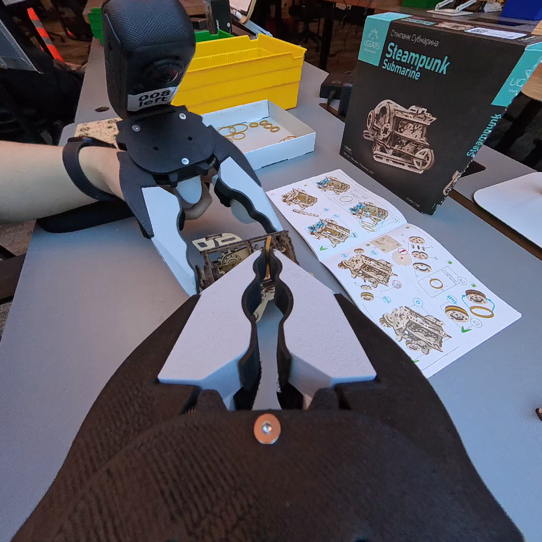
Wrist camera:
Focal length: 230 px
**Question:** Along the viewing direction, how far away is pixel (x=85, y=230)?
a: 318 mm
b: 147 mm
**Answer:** a

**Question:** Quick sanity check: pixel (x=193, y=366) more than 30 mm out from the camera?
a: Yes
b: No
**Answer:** a

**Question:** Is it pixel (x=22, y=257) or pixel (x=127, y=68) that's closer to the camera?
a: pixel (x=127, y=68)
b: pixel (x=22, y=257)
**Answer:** a

